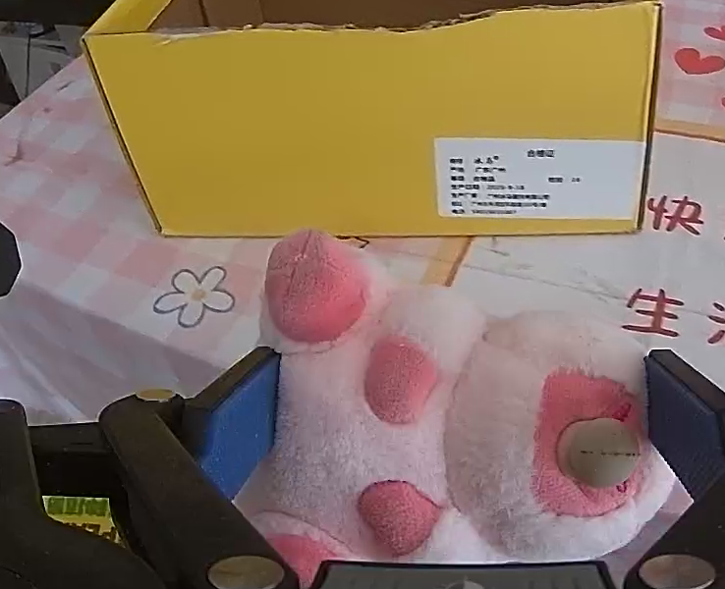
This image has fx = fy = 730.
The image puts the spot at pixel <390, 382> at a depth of 122 mm.
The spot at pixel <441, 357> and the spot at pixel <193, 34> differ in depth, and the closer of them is the spot at pixel <441, 357>.
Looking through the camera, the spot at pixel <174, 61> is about 288 mm away.
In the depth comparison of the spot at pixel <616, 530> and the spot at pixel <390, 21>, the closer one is the spot at pixel <616, 530>.
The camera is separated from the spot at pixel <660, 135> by 366 mm.
